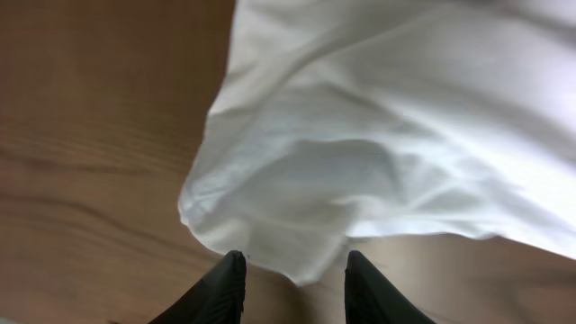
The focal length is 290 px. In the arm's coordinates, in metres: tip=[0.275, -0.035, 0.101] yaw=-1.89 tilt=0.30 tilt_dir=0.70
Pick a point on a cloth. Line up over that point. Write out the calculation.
Cloth: at (391, 124)
Going straight down, the gripper lands at: (328, 170)
Gap right in the image ~ 0.035 m
Gap up in the image ~ 0.031 m
Image right, in the arm's axes = (cos(yaw), sin(yaw)) = (cos(-1.89), sin(-1.89)) = (-0.314, -0.949)
Image up, in the arm's axes = (-sin(yaw), cos(yaw)) = (0.949, -0.314)
Move = gap right * image right + gap up * image up = 0.035 * (-0.314, -0.949) + 0.031 * (0.949, -0.314) = (0.018, -0.043) m
Goal = tip + move = (0.275, -0.035) + (0.018, -0.043) = (0.293, -0.078) m
Length of the move = sqrt(0.018**2 + (-0.043)**2) = 0.047 m
Lined up before moving (within 0.02 m)? 0.047 >= 0.02, so no
